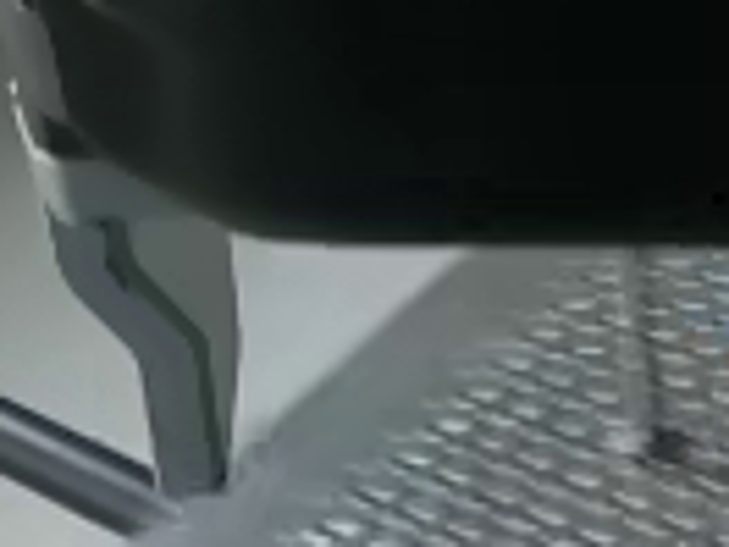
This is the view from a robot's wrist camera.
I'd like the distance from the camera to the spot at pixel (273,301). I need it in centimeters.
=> 189.7
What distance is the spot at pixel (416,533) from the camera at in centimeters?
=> 56.9
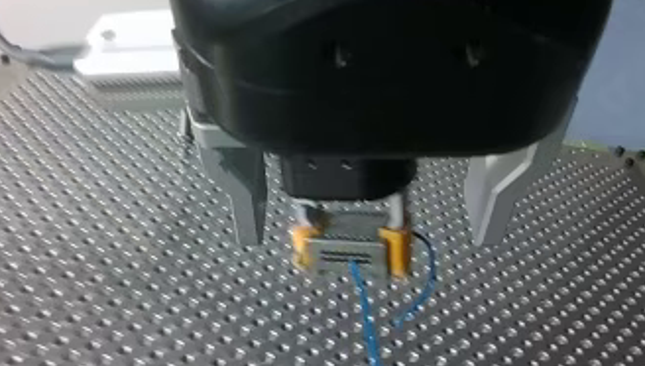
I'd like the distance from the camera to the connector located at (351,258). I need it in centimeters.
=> 32.1
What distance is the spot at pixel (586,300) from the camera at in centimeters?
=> 50.9
